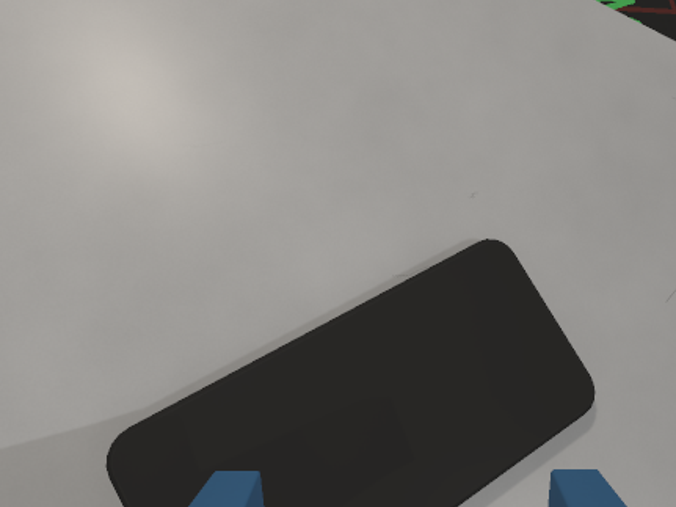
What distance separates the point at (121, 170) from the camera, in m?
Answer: Close to 0.174 meters.
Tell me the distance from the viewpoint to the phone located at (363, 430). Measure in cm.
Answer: The camera is 14.6 centimeters from the phone located at (363, 430).
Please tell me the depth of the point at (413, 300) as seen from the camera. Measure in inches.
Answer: I'd estimate 6.4 inches.
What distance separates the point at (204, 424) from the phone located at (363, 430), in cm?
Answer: That's roughly 4.5 centimeters.
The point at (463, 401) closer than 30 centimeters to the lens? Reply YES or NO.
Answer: YES
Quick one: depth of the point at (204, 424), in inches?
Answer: The point at (204, 424) sits about 5.6 inches away.
